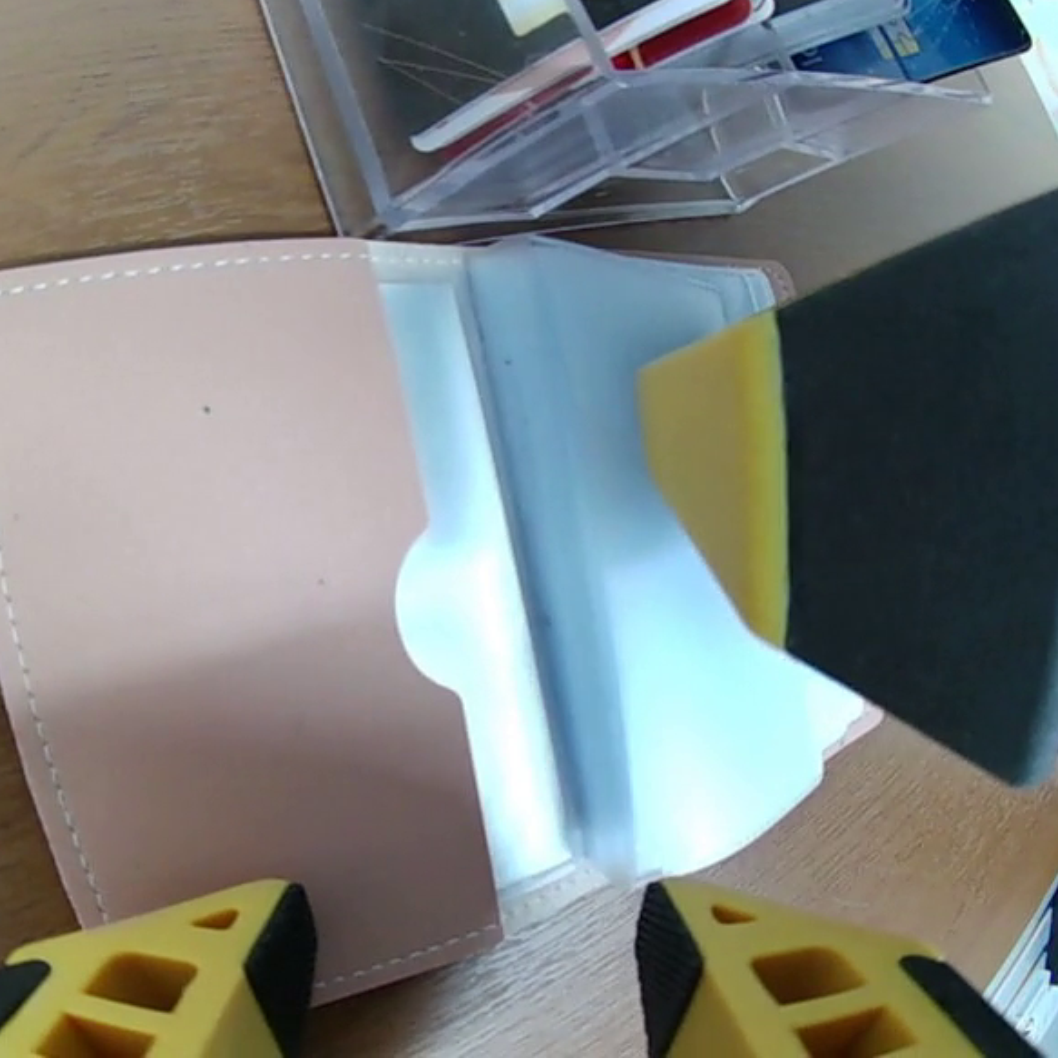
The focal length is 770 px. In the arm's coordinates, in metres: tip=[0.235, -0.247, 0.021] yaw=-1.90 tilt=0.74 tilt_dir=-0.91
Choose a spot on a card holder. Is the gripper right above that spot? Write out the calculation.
Card holder: at (352, 616)
Where the gripper would land: (453, 872)
Error right in the image ≈ -0.015 m
Error up in the image ≈ 0.037 m
Image right, in the arm's axes = (cos(yaw), sin(yaw)) = (cos(-1.90), sin(-1.90)) = (-0.323, -0.946)
Image up, in the arm's axes = (-sin(yaw), cos(yaw)) = (0.946, -0.323)
Move = error right × image right + error up × image up = -0.015 × (-0.323, -0.946) + 0.037 × (0.946, -0.323) = (0.040, 0.002) m
Target = tip + move = (0.235, -0.247) + (0.040, 0.002) = (0.275, -0.245) m
Distance to move = √(0.040² + 0.002²) = 0.040 m
Lined up (within 0.02 m)? 0.040 ≥ 0.02, so no
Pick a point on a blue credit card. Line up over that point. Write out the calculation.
Blue credit card: at (962, 26)
Where the gripper would land: (453, 872)
Error right in the image ≈ 0.067 m
Error up in the image ≈ 0.137 m
Image right, in the arm's axes = (cos(yaw), sin(yaw)) = (cos(-1.90), sin(-1.90)) = (-0.323, -0.946)
Image up, in the arm's axes = (-sin(yaw), cos(yaw)) = (0.946, -0.323)
Move = error right × image right + error up × image up = 0.067 × (-0.323, -0.946) + 0.137 × (0.946, -0.323) = (0.108, -0.108) m
Target = tip + move = (0.235, -0.247) + (0.108, -0.108) = (0.343, -0.355) m
Distance to move = √(0.108² + (-0.108)²) = 0.153 m
Lined up to begin with (within 0.02 m)? 0.153 ≥ 0.02, so no
